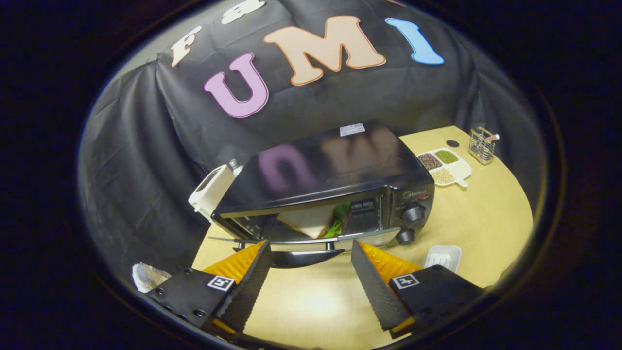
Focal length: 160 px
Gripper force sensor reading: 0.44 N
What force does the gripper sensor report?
0.44 N
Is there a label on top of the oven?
Yes, there is a small pale label on top of the oven near its back edge.
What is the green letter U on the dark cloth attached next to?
The letter U is purple, not green, and it is next to the letter M.
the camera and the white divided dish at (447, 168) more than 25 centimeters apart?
yes
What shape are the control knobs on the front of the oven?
Round
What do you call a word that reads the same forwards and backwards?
A palindrome
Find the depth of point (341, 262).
28.3 centimeters
